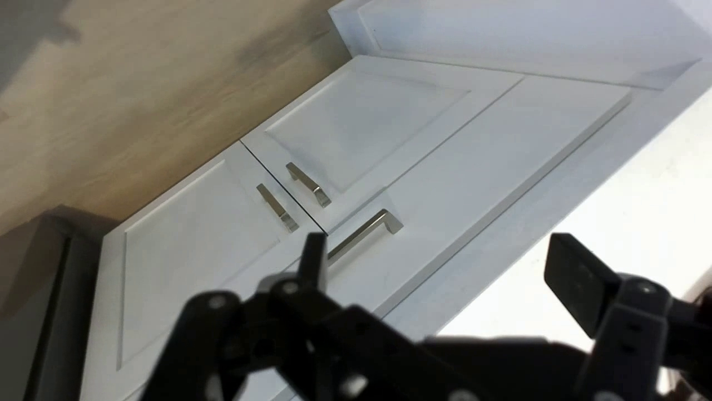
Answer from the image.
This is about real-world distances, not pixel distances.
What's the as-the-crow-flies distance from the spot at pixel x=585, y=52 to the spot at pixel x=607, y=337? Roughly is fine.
57 centimeters
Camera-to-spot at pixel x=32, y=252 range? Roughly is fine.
79 centimeters
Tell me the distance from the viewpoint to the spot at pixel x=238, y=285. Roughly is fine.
56 centimeters
